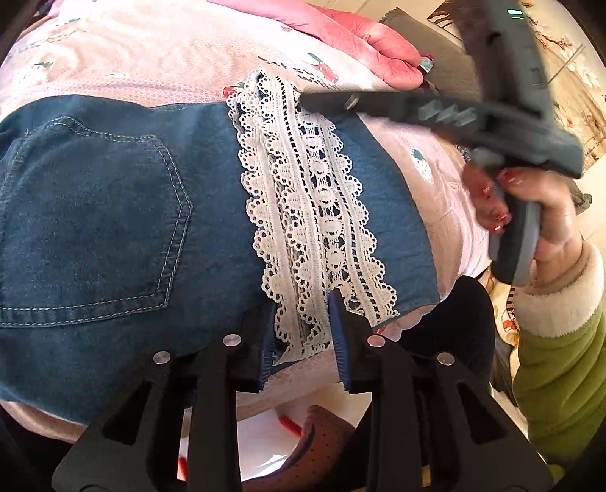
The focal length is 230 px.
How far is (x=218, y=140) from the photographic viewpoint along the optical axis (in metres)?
0.135

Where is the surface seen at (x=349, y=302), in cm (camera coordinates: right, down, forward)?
(2.7, 3.5, 12.9)

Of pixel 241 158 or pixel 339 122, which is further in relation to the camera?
pixel 339 122

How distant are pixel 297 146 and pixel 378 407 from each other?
0.147 meters

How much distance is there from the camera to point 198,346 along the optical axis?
0.088 metres

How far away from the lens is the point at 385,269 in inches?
5.77

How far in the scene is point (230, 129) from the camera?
0.141 metres

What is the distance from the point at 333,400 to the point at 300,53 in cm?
86.1

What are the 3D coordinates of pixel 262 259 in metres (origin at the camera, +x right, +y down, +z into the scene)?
(-0.020, 0.009, 0.117)

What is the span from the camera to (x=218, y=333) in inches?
3.73

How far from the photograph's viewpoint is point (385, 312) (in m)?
0.135

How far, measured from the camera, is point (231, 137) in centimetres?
13.8

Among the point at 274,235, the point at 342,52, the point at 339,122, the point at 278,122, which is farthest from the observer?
the point at 342,52

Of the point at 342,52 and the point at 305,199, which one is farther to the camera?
the point at 342,52

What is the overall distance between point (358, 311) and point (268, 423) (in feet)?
1.754

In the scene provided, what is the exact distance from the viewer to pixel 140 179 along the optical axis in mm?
96

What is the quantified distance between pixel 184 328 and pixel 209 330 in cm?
1.2

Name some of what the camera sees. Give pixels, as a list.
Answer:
- lace hem [314, 211]
